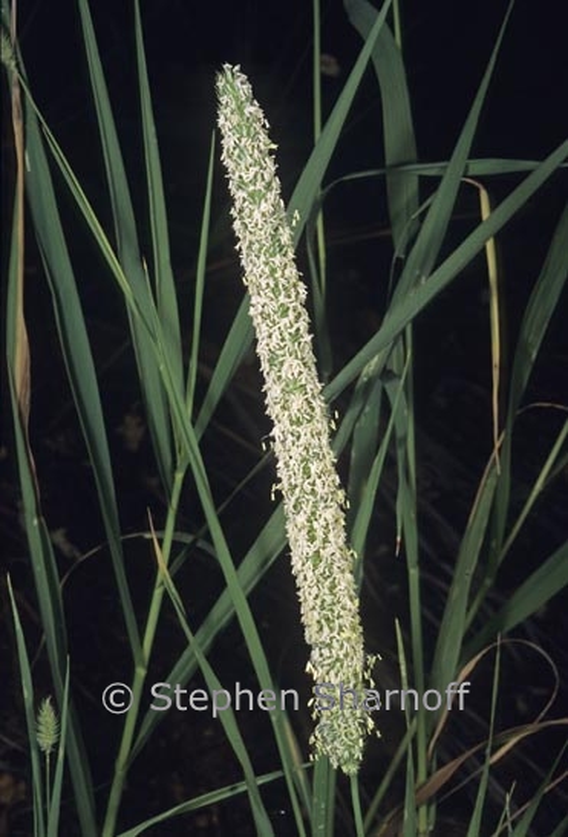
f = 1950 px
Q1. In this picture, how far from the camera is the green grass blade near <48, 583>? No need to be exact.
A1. I'd say 30 cm.

